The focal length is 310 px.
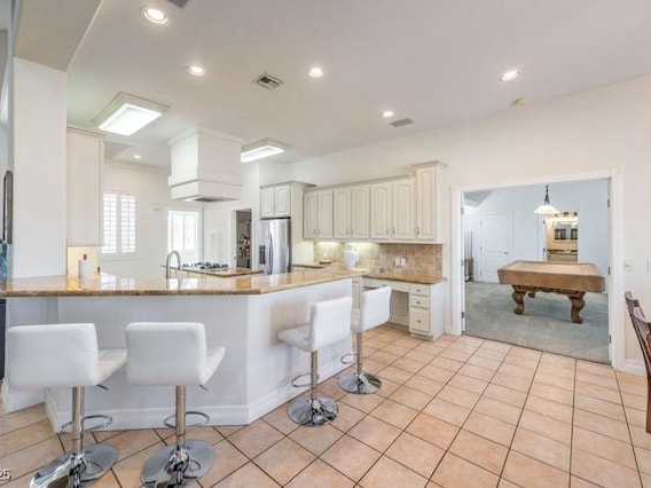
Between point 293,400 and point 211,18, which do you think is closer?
point 211,18

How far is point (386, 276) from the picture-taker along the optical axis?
189 inches

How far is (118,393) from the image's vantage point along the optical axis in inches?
88.4

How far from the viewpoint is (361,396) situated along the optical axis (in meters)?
2.82

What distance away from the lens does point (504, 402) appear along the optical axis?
2.78 m

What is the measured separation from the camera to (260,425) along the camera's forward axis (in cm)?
234

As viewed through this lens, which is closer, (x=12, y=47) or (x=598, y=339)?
(x=12, y=47)

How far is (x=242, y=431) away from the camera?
2.27 meters

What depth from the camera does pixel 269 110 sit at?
3845mm

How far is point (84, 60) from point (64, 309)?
2.20 m

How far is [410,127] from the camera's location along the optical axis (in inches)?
182

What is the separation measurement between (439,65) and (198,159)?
314 centimetres

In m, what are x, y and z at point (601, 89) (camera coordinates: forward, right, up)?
(3.54, 3.05, 1.71)

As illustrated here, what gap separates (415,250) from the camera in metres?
5.02

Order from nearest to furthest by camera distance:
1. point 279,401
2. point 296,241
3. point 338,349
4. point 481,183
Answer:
point 279,401 → point 338,349 → point 481,183 → point 296,241

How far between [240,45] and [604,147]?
398cm

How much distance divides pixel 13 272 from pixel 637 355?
5936mm

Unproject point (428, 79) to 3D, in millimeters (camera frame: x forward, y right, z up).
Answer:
(3210, 1049, 1691)

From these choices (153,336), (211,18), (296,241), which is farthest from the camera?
(296,241)

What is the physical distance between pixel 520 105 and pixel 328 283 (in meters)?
3.33

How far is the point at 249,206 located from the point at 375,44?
15.0 feet

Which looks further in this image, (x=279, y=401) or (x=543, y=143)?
(x=543, y=143)

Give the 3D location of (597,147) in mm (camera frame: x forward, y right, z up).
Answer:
(3583, 3053, 1088)
